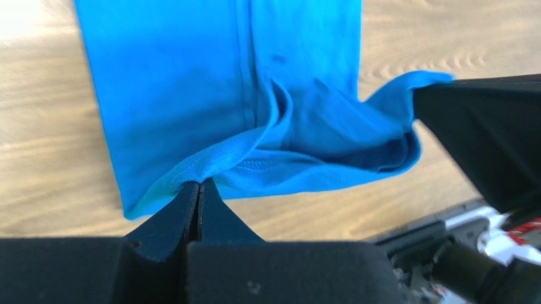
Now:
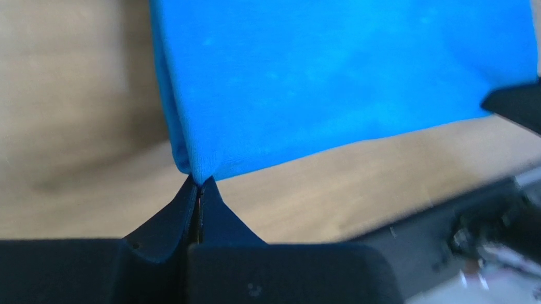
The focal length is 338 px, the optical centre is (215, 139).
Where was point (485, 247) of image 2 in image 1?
[421, 288]
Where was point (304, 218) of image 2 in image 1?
hidden
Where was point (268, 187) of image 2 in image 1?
hidden
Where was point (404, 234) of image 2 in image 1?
hidden
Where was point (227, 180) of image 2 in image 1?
hidden
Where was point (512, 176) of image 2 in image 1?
[441, 218]
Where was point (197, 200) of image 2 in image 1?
on the gripper
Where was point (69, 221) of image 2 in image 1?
hidden
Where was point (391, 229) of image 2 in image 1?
hidden
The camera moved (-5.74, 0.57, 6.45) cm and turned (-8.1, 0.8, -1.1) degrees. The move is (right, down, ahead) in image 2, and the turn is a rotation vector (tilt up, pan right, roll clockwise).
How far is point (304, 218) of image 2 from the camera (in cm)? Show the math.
Same point in image 1: hidden, so can't triangulate
Estimated depth ≈ 25.2 cm
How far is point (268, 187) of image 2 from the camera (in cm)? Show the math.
Same point in image 1: hidden, so can't triangulate
Estimated depth ≈ 22.3 cm
